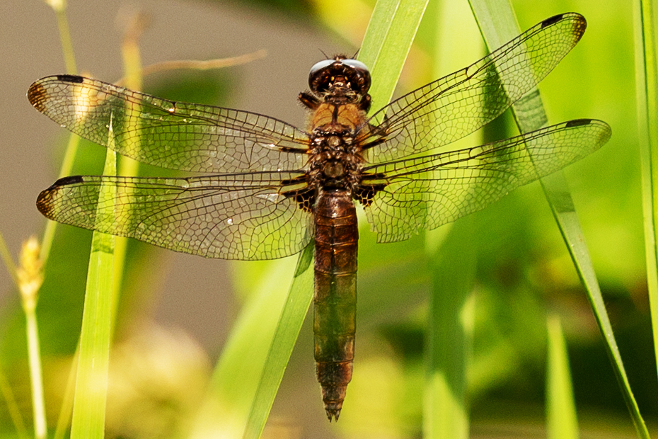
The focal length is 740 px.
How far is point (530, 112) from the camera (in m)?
0.08
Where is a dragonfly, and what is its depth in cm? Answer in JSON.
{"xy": [316, 170], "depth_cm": 9.1}
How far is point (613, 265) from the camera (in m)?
0.12
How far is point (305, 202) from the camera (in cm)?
9.3
